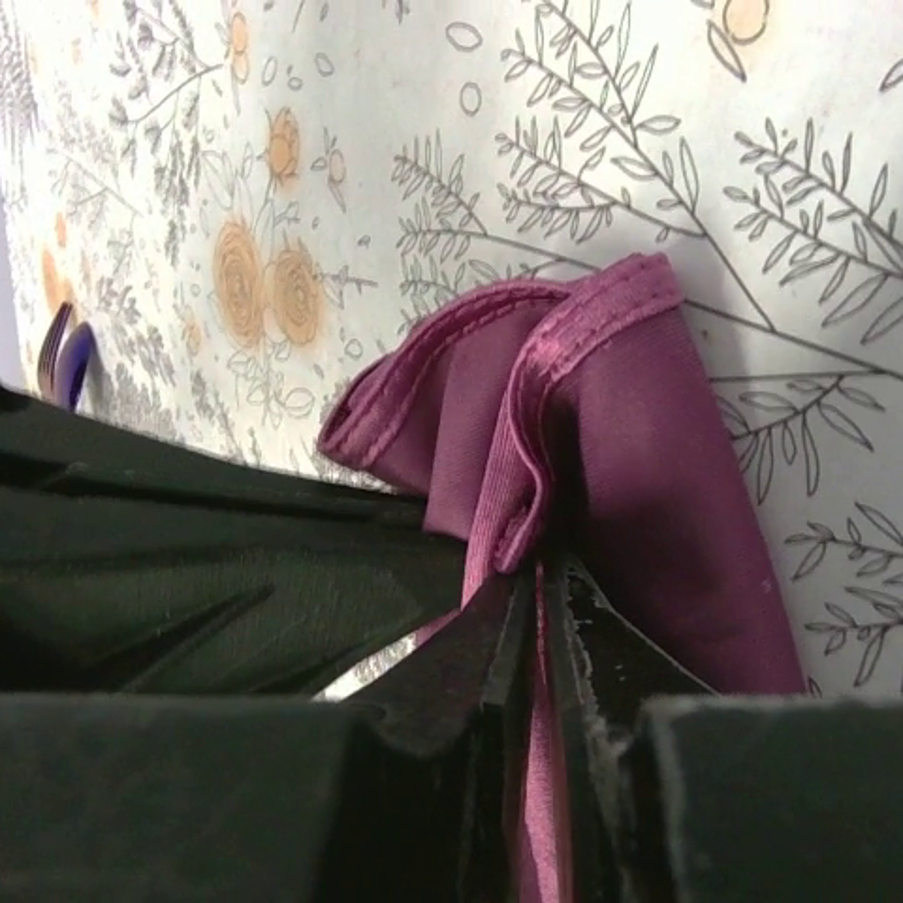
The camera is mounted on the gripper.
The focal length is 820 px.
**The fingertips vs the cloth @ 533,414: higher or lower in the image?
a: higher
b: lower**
b

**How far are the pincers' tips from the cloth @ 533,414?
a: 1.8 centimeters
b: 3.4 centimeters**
b

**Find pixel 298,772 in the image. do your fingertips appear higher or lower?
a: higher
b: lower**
a

